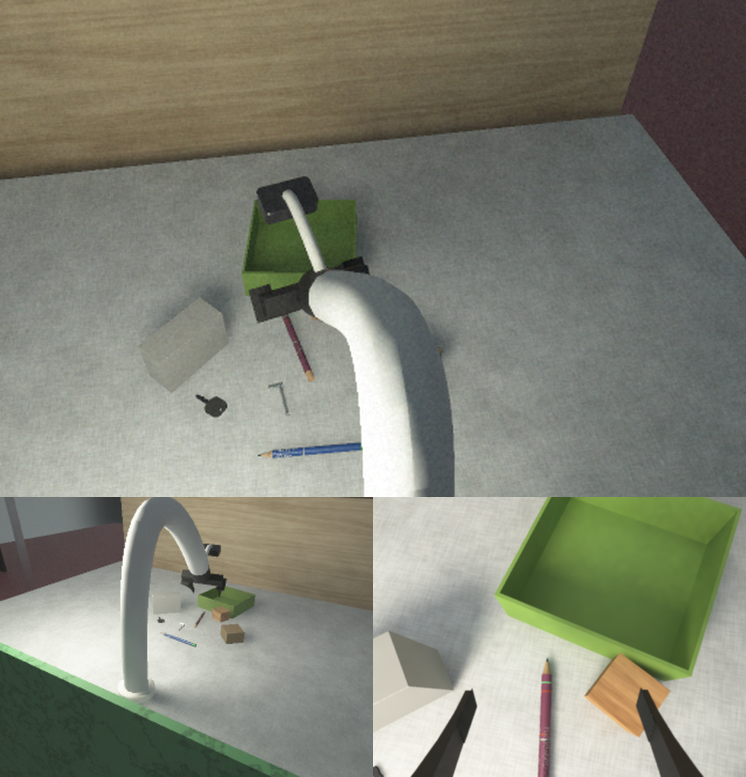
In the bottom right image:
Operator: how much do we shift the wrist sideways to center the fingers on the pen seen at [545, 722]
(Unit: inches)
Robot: left 0.4 inches
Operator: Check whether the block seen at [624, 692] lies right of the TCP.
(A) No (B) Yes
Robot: B
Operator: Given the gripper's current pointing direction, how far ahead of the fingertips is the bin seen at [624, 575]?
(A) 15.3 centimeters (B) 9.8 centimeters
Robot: A
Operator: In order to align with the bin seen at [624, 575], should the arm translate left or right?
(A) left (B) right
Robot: B
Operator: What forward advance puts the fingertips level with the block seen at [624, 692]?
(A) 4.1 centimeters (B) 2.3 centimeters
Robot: A
